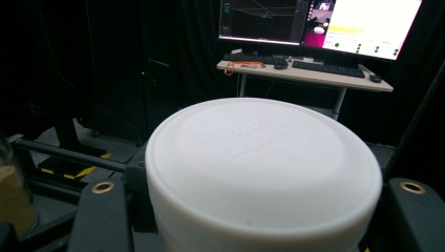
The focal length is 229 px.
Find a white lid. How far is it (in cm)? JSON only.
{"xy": [263, 152], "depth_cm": 7.4}
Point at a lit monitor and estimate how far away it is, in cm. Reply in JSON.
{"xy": [319, 24], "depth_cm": 150.9}
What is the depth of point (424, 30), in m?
1.595
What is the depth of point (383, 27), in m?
1.366
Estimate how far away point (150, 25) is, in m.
1.433
